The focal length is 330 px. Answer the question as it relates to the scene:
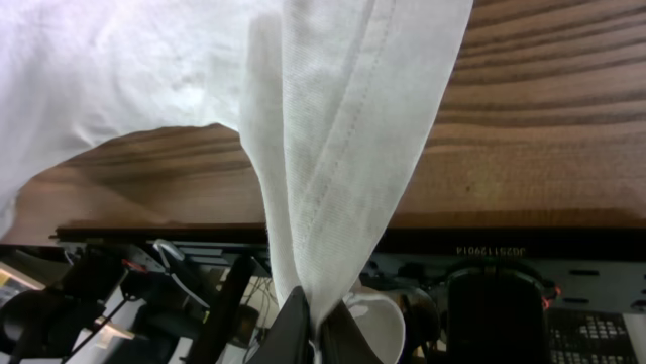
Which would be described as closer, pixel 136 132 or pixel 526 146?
pixel 526 146

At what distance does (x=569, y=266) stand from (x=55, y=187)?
55.5 cm

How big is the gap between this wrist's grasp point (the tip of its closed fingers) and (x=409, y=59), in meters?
0.127

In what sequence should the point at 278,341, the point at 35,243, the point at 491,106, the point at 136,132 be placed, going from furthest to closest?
1. the point at 35,243
2. the point at 136,132
3. the point at 491,106
4. the point at 278,341

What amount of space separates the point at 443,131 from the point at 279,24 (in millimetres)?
113

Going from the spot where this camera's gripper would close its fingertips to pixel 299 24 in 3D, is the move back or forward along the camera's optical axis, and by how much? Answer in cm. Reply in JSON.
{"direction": "forward", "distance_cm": 7.1}

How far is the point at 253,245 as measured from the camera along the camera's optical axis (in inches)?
13.37

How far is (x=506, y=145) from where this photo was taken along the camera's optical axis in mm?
193

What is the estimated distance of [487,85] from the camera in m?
0.170

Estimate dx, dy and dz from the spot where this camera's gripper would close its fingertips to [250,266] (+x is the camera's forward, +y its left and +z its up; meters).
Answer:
(0.268, 0.076, -0.060)

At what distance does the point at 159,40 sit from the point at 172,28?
0.044 ft

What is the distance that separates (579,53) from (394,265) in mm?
185

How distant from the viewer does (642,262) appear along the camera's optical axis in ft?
0.644

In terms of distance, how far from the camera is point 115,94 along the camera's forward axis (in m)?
0.241

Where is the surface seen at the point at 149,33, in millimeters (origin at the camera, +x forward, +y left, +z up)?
(201, 106, 91)

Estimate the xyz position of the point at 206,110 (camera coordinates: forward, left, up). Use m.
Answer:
(0.225, 0.078, 0.048)

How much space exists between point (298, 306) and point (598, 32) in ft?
0.554

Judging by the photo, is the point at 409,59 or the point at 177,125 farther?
the point at 177,125

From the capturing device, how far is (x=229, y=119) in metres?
0.222

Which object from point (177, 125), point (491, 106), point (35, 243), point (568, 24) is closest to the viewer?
point (568, 24)

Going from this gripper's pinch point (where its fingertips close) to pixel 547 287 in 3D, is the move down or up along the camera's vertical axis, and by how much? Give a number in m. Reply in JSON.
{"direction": "down", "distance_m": 0.043}

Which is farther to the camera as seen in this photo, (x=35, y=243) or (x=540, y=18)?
(x=35, y=243)

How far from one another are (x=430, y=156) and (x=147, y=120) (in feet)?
0.696

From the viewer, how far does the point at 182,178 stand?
319 millimetres

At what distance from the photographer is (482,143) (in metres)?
0.196

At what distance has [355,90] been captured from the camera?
0.170 meters

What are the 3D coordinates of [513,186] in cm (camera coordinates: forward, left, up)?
(21.3, -12.7, -0.4)
